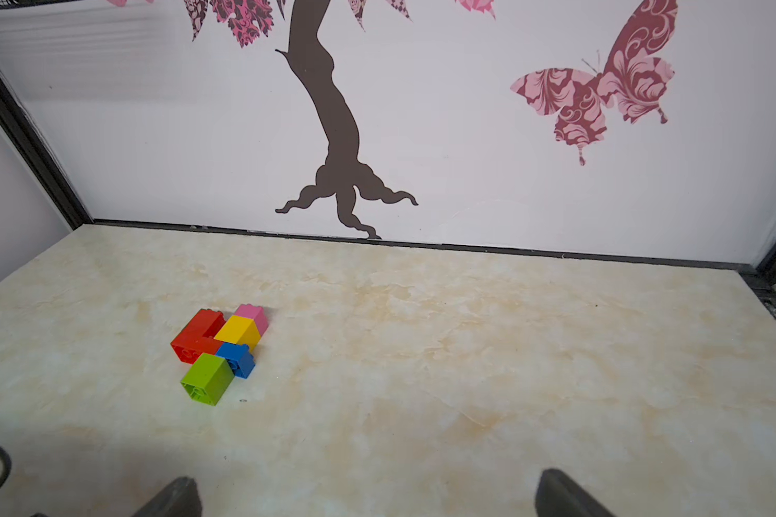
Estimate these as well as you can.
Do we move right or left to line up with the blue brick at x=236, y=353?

left

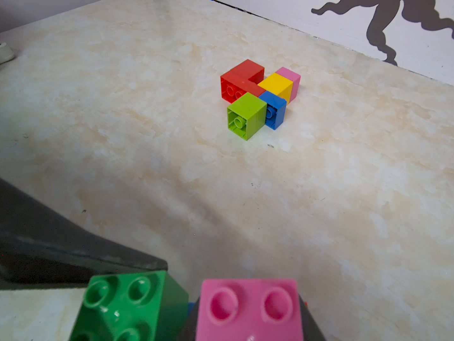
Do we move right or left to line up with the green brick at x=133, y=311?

left

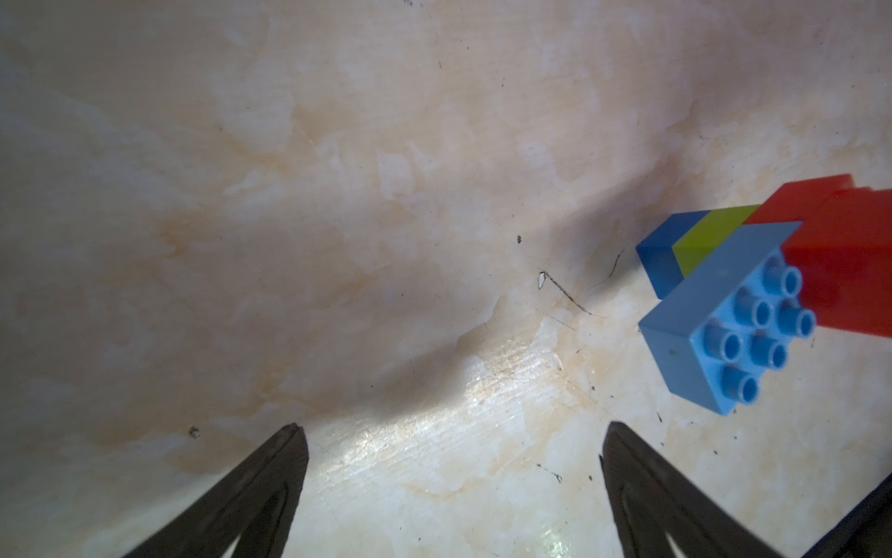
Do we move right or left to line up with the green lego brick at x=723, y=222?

right

